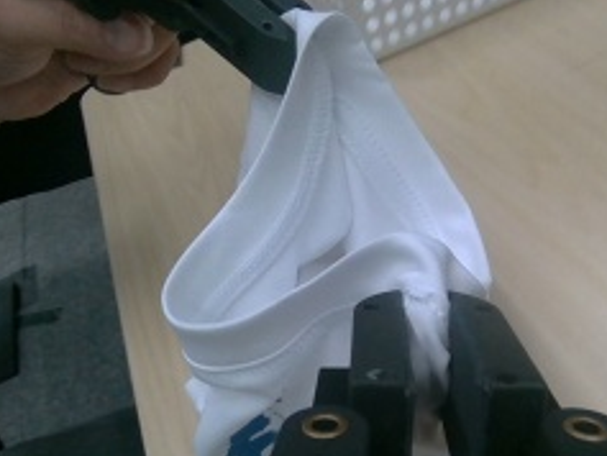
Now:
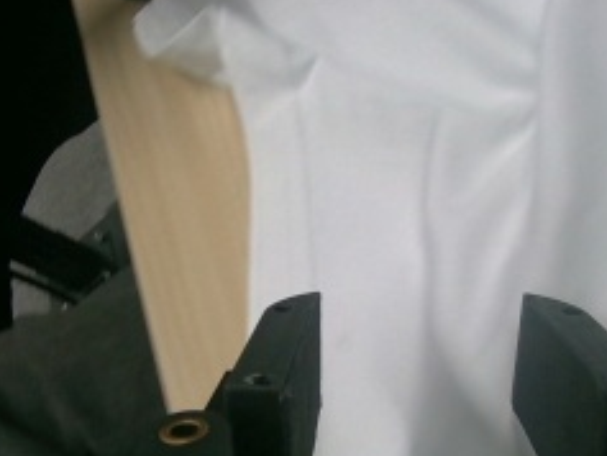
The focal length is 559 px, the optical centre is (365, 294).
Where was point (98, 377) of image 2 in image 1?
out of view
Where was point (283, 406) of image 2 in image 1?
on the gripper
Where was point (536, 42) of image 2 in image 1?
hidden
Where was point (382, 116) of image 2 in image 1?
hidden
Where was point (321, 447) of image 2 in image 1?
out of view
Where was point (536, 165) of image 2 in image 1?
out of view
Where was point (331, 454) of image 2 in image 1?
out of view
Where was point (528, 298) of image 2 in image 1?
on the gripper
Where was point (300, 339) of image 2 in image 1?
on the gripper
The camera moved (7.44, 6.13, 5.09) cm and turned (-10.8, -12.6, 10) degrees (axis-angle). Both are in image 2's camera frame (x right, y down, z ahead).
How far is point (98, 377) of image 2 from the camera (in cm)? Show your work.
In image 1: out of view, so can't triangulate
Depth ≈ 35.9 cm
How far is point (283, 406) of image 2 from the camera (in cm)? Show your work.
In image 1: it moves with the camera, so can't triangulate
Depth ≈ 7.2 cm
